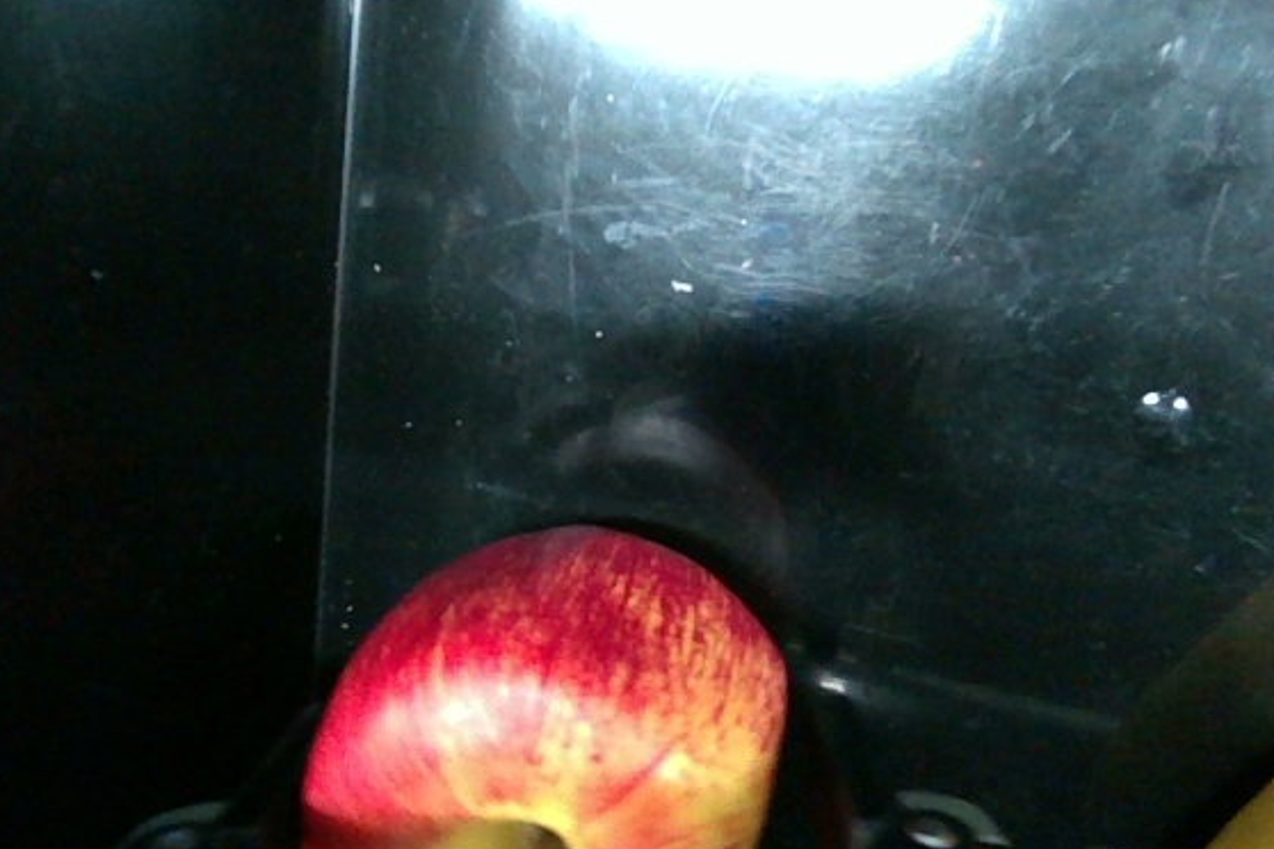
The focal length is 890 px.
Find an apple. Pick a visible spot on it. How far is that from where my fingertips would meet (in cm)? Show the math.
Where the fingertips would meet: at (583, 730), depth ≈ 16.4 cm
Apple: at (544, 752), depth ≈ 10.8 cm
Ahead = object depth - fingertip depth = 10.8 - 16.4 = -5.6 cm
Right of the fingertips ≈ -0.1 cm
Down from the fingertips ≈ -1.9 cm
Total distance = √(ahead² + right² + down²) = √((-5.6)² + (-0.1)² + (-1.9)²) = 5.9 cm
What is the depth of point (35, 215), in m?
0.107
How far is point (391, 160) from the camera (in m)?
0.158
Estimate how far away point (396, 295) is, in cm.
16.4
